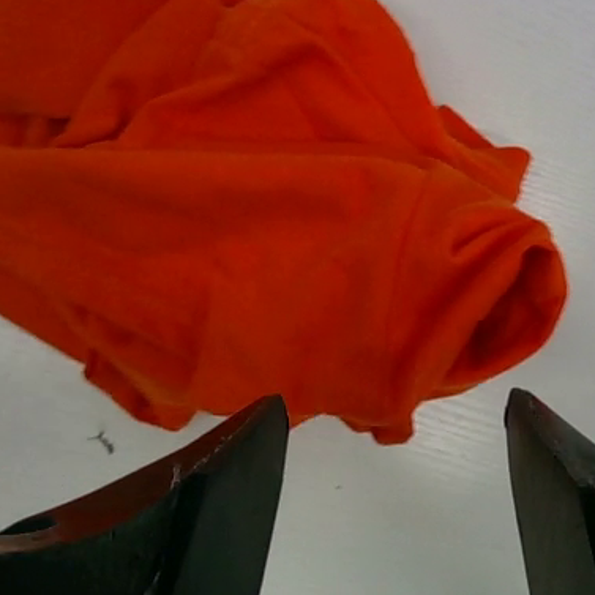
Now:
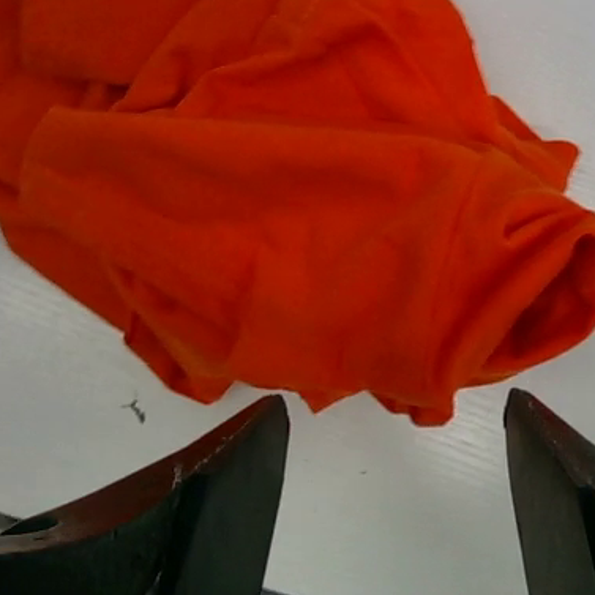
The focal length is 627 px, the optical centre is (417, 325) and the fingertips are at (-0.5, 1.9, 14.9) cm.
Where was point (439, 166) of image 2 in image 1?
[385, 185]
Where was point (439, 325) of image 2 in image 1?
[394, 345]
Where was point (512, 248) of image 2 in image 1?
[459, 264]
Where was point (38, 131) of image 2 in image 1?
out of view
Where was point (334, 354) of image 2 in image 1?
[293, 377]
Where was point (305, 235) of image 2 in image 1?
[256, 261]
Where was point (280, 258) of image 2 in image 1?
[233, 285]
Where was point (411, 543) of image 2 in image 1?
[392, 554]
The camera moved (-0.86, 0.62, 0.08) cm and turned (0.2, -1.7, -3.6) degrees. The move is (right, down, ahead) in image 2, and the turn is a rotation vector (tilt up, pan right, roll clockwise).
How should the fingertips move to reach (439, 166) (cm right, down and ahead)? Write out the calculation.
In image 1: (385, 185)
Lens distortion: small
With the camera's turn undone = (385, 185) rotated by (-0.2, 1.7, 3.6) degrees = (412, 186)
Disparity in x = 412 − 439 = -27 px
Pixels from centre = 412 − 417 = -5 px
Depth = (focal length × move right − pixels from centre × move ahead) / disparity = (627 × (-0.86) − (-5) × 0.08) / (-27) = (-539.22 − (-0.4)) / (-27) = -538.82 / (-27) = 20.0 cm
Right of the camera = (x − centre x) × depth / focal length = (439 − 417) × 20.0 / 627 = 0.7 cm
Down from the camera = (y − centre y) × depth / focal length = (166 − 325) × 20.0 / 627 = -5.1 cm
From the fingertips = (right, down, depth) − fingertips = (0.7, -5.1, 20.0) − (-0.5, 1.9, 14.9) = (1.2, -7.0, 5.1) cm
Would the fingertips close on that exact spot? no
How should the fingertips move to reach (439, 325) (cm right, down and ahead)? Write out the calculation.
In image 1: (394, 345)
Lens distortion: small
With the camera's turn undone = (394, 345) rotated by (-0.2, 1.7, 3.6) degrees = (411, 346)
Disparity in x = 411 − 439 = -28 px
Pixels from centre = 411 − 417 = -6 px
Depth = (focal length × move right − pixels from centre × move ahead) / disparity = (627 × (-0.86) − (-6) × 0.08) / (-28) = (-539.22 − (-0.48)) / (-28) = -538.74 / (-28) = 19.2 cm
Right of the camera = (x − centre x) × depth / focal length = (439 − 417) × 19.2 / 627 = 0.7 cm
Down from the camera = (y − centre y) × depth / focal length = (325 − 325) × 19.2 / 627 = 0.0 cm
From the fingertips = (right, down, depth) − fingertips = (0.7, 0.0, 19.2) − (-0.5, 1.9, 14.9) = (1.2, -1.9, 4.3) cm
Would the fingertips close on that exact spot? no
